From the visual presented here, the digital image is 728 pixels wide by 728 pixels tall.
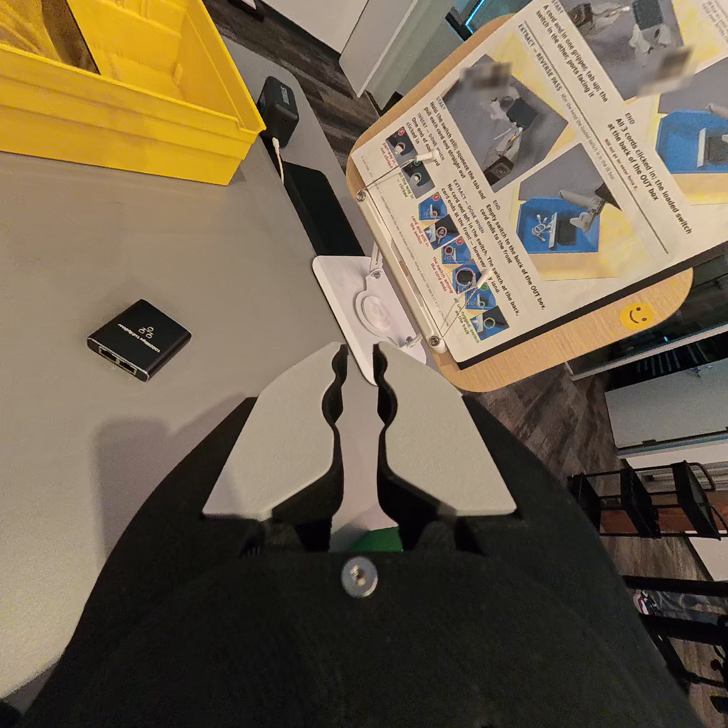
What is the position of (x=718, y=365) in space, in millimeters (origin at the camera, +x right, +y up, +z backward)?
(3840, -18, -3310)

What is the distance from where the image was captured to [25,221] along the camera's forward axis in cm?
26.6

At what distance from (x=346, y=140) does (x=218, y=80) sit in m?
2.358

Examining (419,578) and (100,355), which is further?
(100,355)

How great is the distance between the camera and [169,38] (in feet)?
1.311

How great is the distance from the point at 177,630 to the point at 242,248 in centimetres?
42.5

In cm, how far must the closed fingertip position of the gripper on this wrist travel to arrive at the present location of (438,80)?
36.1

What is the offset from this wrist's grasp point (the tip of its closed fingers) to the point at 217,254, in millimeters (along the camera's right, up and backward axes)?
(-178, 127, -229)

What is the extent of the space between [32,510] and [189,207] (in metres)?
0.335

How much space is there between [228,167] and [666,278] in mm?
489

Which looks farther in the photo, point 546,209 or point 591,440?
point 591,440

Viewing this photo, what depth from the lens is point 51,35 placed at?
1.096 ft

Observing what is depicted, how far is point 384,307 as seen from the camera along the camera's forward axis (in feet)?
1.706

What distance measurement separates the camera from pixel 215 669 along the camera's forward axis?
4.1 cm

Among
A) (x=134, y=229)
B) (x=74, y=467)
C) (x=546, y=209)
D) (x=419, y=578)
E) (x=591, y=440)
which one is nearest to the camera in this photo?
(x=419, y=578)

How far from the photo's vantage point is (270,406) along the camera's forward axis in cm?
9.3

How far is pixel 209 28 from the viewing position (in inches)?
14.53

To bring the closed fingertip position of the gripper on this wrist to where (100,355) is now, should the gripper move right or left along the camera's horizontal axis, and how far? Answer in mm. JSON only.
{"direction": "left", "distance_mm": 226}

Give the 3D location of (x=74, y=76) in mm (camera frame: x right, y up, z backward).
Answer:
(-230, 228, -242)

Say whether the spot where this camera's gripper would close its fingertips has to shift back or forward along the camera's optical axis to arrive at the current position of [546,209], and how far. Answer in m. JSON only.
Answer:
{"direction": "forward", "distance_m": 0.154}

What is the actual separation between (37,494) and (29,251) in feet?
0.659

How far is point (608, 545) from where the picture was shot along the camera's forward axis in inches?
93.06

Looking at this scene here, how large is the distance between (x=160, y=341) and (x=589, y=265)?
405 mm

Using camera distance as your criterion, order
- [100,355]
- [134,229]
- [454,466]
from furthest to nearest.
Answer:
[134,229], [100,355], [454,466]

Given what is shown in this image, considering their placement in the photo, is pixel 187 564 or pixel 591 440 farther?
pixel 591 440

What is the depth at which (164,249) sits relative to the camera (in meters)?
0.335

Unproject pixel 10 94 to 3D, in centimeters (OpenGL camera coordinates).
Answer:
(-27.6, 21.0, -23.9)
